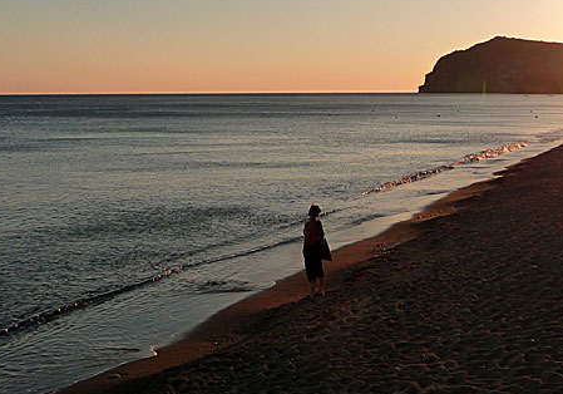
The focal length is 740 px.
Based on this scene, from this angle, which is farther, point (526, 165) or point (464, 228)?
point (526, 165)

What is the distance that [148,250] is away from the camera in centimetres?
2040

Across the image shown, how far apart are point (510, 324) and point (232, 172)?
33211mm

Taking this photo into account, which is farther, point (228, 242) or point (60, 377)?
point (228, 242)

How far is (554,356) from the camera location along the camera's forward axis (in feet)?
26.8

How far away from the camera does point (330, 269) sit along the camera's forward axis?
51.7 feet

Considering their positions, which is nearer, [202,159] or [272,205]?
[272,205]

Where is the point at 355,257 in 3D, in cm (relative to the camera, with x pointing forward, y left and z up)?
(1680, -169, -139)

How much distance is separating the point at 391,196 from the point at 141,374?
2029 centimetres

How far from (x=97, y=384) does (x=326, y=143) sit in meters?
56.8

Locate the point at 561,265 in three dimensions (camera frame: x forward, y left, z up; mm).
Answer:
(12581, -4892, -1192)

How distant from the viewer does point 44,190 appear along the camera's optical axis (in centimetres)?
3535

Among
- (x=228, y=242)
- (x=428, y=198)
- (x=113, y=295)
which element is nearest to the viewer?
(x=113, y=295)

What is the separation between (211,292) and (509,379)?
8.43 meters

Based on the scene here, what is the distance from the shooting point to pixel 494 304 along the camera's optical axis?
10.7 meters

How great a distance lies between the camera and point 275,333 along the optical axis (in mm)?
11243

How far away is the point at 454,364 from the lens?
8.40 metres

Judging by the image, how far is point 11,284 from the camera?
55.3ft

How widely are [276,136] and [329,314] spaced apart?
225 feet

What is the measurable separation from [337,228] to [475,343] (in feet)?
43.5

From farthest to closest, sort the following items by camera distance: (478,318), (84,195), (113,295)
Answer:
(84,195)
(113,295)
(478,318)

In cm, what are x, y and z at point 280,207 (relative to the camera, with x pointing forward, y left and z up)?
(2779, 3, -40)

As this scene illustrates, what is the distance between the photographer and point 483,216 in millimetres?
19965
